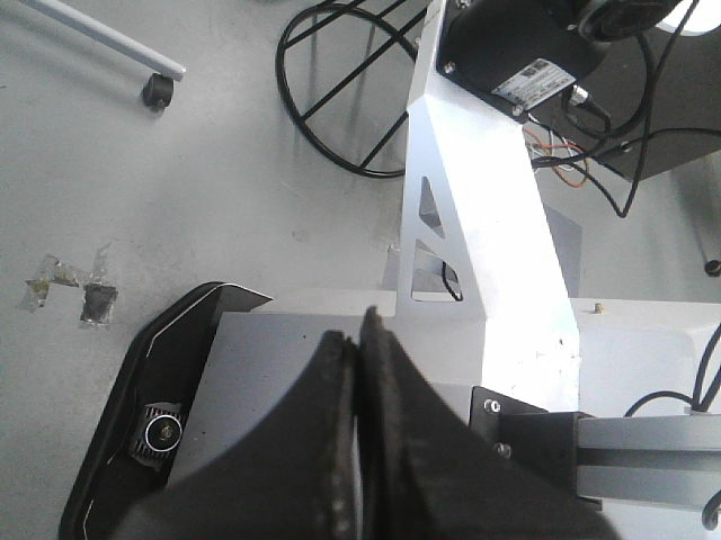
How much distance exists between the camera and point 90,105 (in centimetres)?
100.1

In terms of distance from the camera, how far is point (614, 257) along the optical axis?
6.097 feet

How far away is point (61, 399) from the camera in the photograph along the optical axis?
86.2 centimetres

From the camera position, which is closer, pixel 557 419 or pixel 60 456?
pixel 557 419

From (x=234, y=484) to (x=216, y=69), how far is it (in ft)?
3.982

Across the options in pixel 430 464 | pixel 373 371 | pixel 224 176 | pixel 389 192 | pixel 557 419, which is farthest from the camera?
pixel 389 192

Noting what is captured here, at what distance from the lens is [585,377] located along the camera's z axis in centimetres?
54.8

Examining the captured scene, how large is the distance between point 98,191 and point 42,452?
1.398 ft

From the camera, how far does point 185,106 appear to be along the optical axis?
1.106 metres

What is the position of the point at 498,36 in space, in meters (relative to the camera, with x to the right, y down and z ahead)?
(0.098, -0.149, 0.398)

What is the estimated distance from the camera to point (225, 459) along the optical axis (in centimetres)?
7.3

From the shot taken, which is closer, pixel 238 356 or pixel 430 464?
pixel 430 464

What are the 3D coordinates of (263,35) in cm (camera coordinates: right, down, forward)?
(-22.5, -48.0, 126.9)

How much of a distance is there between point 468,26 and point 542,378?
1.003 feet

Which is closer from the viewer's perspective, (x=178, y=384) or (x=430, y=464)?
(x=430, y=464)

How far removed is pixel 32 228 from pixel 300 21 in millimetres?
787

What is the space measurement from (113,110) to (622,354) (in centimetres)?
92.8

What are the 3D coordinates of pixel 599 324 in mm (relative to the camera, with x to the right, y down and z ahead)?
(238, 80, 556)

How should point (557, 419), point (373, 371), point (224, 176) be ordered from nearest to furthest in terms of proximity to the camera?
1. point (373, 371)
2. point (557, 419)
3. point (224, 176)

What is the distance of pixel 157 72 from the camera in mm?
1076

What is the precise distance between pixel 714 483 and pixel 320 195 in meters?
1.045

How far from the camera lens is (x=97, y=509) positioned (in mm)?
776

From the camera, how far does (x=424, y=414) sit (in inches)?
3.45
